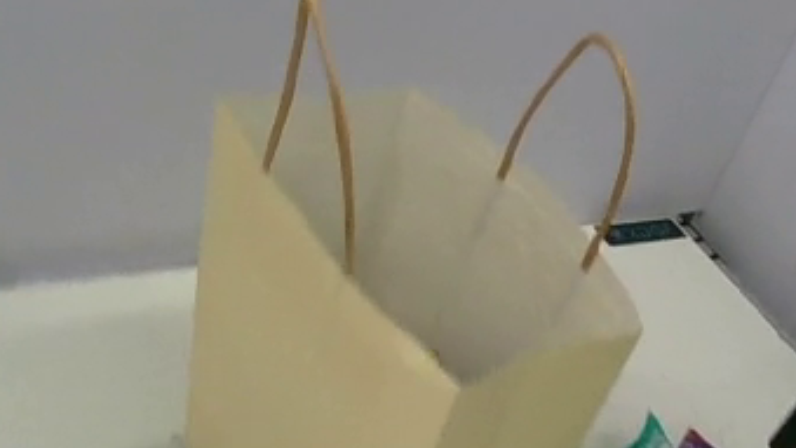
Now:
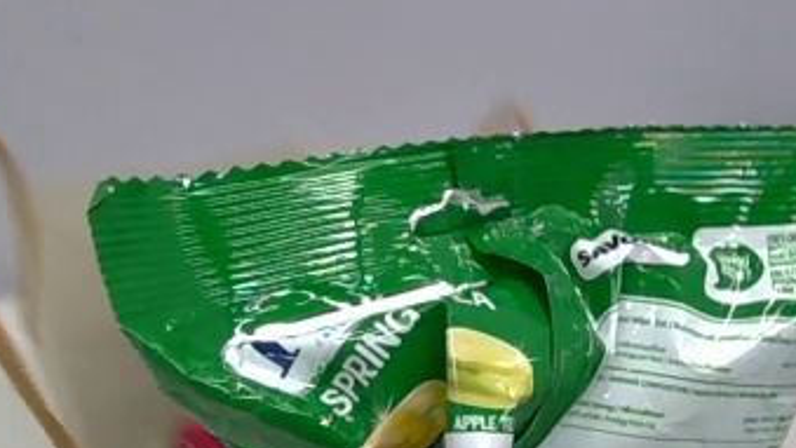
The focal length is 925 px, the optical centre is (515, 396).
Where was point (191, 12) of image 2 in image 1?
[270, 22]
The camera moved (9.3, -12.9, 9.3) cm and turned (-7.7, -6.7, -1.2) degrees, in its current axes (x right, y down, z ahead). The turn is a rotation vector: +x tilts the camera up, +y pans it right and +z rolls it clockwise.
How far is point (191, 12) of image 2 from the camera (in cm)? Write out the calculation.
Match in image 1: (270, 22)
Lens distortion: small
Without the rotation = (270, 22) rotated by (7.7, 6.7, 1.2) degrees = (380, -125)
Parallax in x = 380 - 191 = 189 px
Pixels from centre = 380 - 515 = -135 px
Depth = (focal length * move right - pixels from centre * move ahead) / parallax = (925 * 9.3 - (-135) * 9.3) / 189 = (8602.5 - (-1255.5)) / 189 = 9858 / 189 = 52.2 cm
